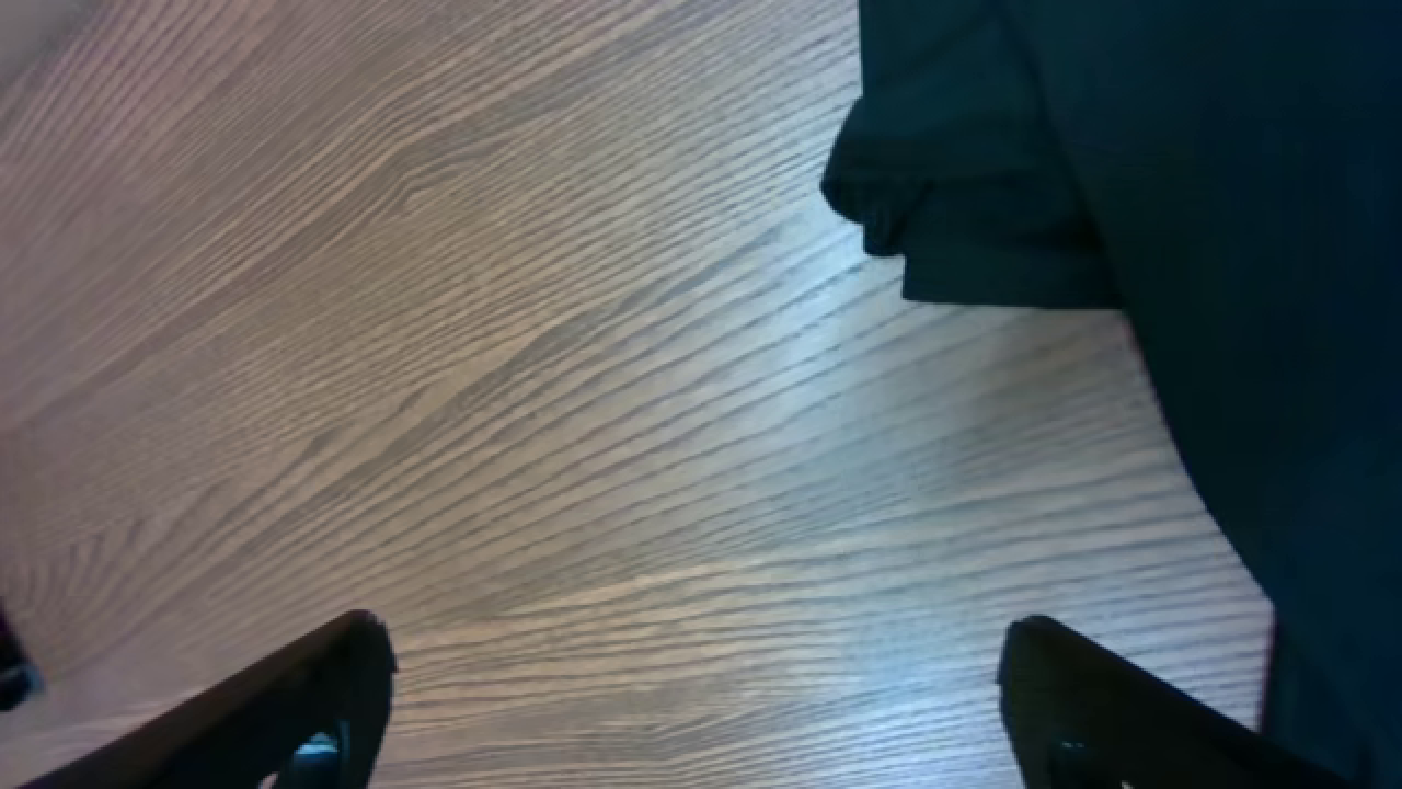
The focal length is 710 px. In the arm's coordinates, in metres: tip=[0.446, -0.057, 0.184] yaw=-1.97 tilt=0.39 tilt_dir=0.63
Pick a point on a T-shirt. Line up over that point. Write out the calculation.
T-shirt: pixel (1098, 154)
Spot straight below the gripper: (862, 376)
Offset right in the picture ≈ 0.066 m
Offset up in the picture ≈ 0.076 m
Picture right, in the arm's axes = (cos(yaw), sin(yaw)) = (cos(-1.97), sin(-1.97)) = (-0.389, -0.921)
Picture up, in the arm's axes = (-sin(yaw), cos(yaw)) = (0.921, -0.389)
Move = offset right × picture right + offset up × picture up = 0.066 × (-0.389, -0.921) + 0.076 × (0.921, -0.389) = (0.044, -0.090) m
Goal = tip + move = (0.446, -0.057) + (0.044, -0.090) = (0.490, -0.147) m
Length of the move = √(0.044² + (-0.090)²) = 0.100 m
Lined up already (within 0.02 m)? 0.100 ≥ 0.02, so no
